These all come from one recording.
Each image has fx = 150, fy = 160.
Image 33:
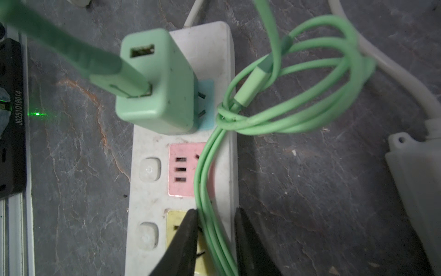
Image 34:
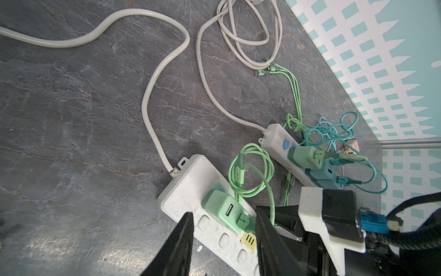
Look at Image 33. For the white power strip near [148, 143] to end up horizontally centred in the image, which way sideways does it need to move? Right.
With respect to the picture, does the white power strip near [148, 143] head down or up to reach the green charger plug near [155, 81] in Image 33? Up.
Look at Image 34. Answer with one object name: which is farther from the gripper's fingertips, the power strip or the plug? The plug.
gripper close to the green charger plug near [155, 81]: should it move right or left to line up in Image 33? Left.
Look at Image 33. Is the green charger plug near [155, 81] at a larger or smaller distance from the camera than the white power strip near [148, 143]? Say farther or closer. Closer.
